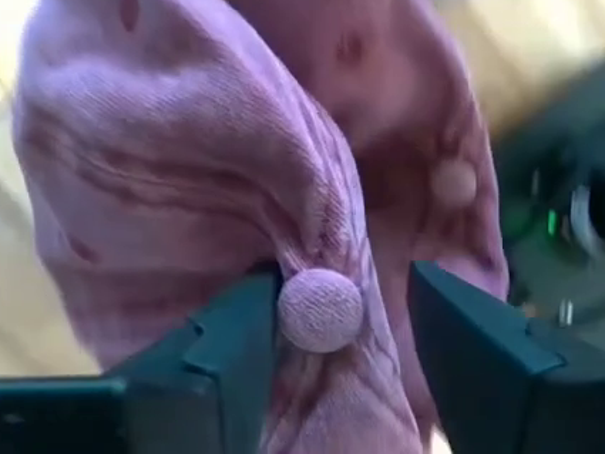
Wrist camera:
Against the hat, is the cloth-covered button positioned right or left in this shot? right
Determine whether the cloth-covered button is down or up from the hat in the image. down
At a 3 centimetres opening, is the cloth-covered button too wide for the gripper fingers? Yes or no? no
